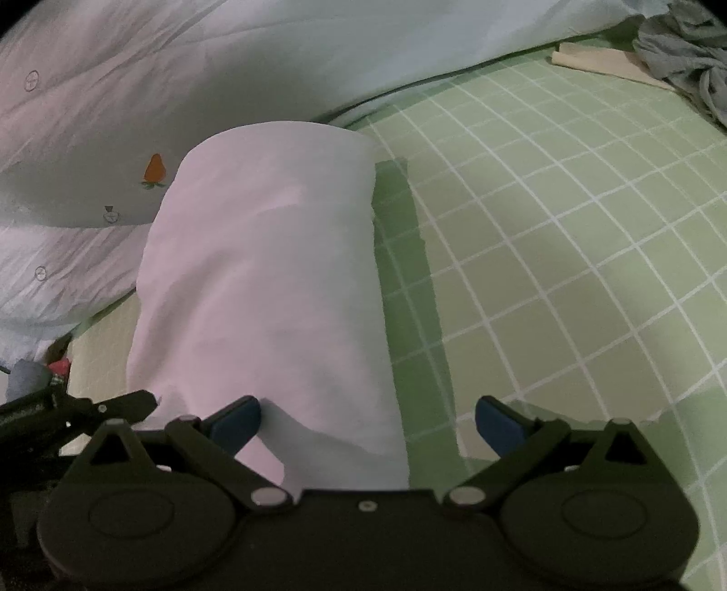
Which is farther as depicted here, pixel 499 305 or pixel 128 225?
pixel 128 225

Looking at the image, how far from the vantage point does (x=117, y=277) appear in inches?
15.19

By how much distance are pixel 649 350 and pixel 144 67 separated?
17.88 inches

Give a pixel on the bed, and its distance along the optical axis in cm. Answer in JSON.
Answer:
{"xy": [568, 236], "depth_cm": 17.6}

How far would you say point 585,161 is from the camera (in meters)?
0.193

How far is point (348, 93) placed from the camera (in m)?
0.300

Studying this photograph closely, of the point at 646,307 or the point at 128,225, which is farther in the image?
the point at 128,225

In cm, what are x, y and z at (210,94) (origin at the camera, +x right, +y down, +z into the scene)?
(-16.0, -21.9, 25.6)

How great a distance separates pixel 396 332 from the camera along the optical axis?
0.199 m

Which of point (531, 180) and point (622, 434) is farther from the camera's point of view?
point (531, 180)

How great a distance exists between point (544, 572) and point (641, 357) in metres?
0.146

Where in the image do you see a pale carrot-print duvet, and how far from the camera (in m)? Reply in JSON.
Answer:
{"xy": [182, 91], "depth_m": 0.241}

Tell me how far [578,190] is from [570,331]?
0.105 m

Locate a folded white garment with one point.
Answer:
(268, 291)

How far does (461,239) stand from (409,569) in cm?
19.9

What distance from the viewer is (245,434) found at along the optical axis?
0.115 m

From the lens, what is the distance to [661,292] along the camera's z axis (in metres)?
0.135

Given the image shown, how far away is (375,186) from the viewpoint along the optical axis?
0.271 meters

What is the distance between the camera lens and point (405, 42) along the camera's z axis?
0.264 m

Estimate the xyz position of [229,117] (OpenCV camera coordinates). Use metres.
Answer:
(-0.145, -0.204, 0.284)
